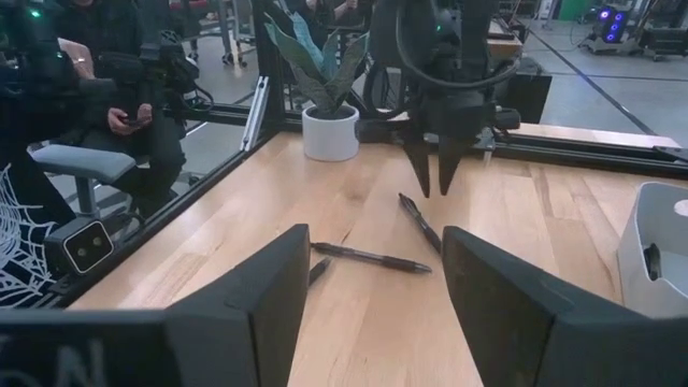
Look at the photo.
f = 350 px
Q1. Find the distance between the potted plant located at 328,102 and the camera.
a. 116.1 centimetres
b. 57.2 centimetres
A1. b. 57.2 centimetres

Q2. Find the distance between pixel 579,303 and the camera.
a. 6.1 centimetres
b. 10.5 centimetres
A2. a. 6.1 centimetres

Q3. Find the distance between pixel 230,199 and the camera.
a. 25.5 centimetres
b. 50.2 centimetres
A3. b. 50.2 centimetres

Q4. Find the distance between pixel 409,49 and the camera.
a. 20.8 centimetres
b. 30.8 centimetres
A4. b. 30.8 centimetres

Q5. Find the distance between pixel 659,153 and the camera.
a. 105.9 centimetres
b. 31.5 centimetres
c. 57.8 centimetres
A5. c. 57.8 centimetres

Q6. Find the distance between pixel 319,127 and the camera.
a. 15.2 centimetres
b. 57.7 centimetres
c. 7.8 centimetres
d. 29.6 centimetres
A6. b. 57.7 centimetres

